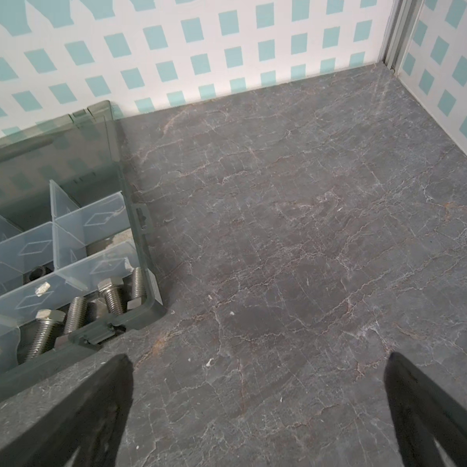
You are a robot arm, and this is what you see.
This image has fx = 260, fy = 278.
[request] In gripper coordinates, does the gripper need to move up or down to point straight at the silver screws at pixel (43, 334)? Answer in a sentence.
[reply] In gripper coordinates, the vertical direction toward the silver screws at pixel (43, 334) is down.
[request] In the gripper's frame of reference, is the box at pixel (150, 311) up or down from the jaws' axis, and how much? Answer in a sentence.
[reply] The gripper's vertical error to the box at pixel (150, 311), expressed in its own frame, is 8.9 cm down.
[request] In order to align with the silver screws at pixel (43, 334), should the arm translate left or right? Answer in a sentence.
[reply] Horizontally, the silver screws at pixel (43, 334) are offset from the gripper to the left.
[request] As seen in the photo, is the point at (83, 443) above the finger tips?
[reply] No.
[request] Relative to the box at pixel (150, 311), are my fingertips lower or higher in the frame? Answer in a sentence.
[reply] The fingertips are lower in the frame.
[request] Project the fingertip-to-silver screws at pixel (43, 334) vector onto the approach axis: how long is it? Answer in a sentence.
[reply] The forward distance from the fingertips along the tool axis to the silver screws at pixel (43, 334) is 12.2 cm.
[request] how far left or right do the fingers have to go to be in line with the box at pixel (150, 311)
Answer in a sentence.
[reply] Seen from the wrist camera, the box at pixel (150, 311) is offset from the fingertips by 9.7 cm left.
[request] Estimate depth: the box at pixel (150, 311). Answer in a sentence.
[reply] In camera coordinates, the box at pixel (150, 311) has a depth of 24.2 cm.
